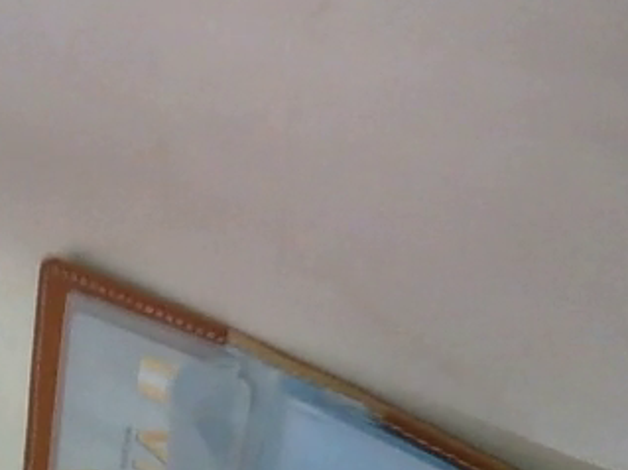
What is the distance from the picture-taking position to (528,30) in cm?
14.4

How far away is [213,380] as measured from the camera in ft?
0.613

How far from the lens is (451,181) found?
156 mm

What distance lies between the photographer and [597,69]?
0.140 metres

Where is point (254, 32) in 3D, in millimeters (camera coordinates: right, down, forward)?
(-13, -44, 169)

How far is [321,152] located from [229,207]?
0.092 ft

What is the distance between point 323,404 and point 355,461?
14mm

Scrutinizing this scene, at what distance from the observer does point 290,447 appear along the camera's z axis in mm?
177

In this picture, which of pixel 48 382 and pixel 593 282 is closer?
pixel 593 282

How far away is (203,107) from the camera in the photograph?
0.587 feet

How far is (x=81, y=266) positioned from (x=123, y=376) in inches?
1.26

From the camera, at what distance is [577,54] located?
14.1 cm

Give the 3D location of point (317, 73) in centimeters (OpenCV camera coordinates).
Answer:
(0.1, -3.4, 16.4)

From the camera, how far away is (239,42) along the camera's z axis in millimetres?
171

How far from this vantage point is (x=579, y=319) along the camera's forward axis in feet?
0.495

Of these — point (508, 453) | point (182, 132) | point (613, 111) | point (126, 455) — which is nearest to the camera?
point (613, 111)

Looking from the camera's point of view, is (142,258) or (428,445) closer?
(428,445)

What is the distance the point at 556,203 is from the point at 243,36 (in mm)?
75

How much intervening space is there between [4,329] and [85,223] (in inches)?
2.03

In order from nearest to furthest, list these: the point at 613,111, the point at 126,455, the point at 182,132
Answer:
1. the point at 613,111
2. the point at 182,132
3. the point at 126,455

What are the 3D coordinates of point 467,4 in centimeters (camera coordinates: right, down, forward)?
(2.9, -4.3, 14.8)

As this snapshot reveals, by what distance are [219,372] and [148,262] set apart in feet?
0.113

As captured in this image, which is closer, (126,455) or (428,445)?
(428,445)
